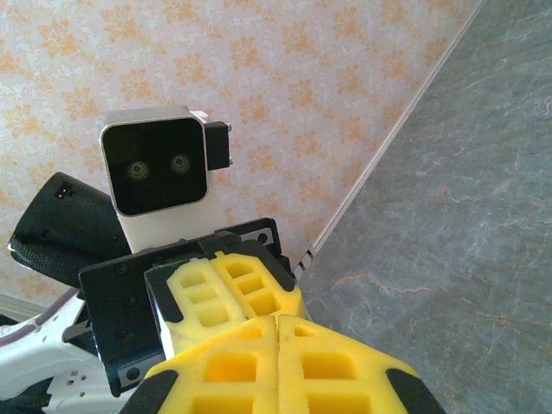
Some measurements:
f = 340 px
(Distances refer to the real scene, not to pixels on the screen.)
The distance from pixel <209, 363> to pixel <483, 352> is 330 mm.
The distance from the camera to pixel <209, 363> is 69 mm.
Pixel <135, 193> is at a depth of 150 mm.
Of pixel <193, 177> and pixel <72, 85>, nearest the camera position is pixel <193, 177>.
